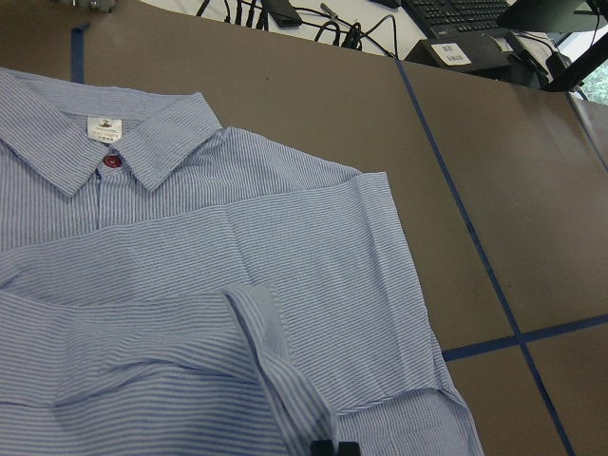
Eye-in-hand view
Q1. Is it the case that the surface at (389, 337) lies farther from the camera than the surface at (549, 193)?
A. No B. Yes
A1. A

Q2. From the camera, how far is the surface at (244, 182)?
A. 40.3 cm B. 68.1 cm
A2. A

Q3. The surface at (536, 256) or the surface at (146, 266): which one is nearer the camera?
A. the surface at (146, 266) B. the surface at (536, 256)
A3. A

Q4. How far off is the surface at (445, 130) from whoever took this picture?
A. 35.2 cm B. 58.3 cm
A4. B

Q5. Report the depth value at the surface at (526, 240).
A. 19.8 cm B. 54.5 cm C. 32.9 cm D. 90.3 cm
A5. B

